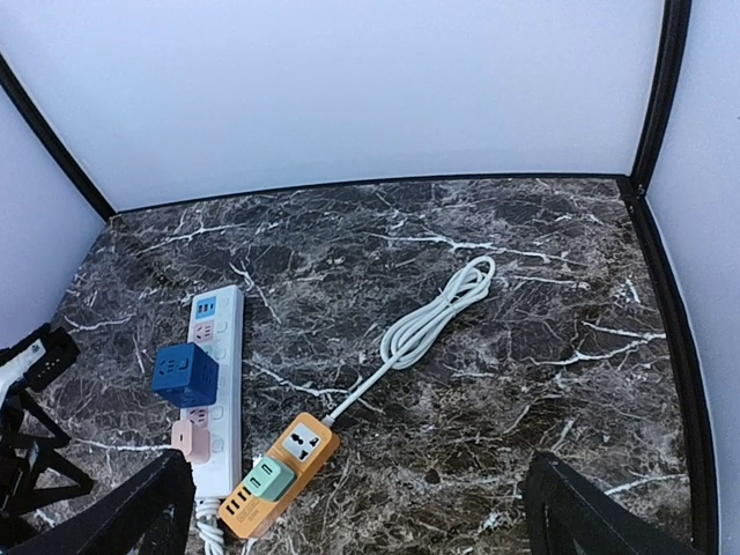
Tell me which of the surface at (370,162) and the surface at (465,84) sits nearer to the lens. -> The surface at (465,84).
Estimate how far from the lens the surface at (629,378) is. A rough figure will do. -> 375 mm.
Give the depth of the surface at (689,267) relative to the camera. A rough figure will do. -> 433 mm.
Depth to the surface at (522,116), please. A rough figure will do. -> 544 mm.
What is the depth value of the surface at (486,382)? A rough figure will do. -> 423 mm.
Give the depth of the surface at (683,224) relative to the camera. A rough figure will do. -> 444 mm.
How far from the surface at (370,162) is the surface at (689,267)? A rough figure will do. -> 547 mm.
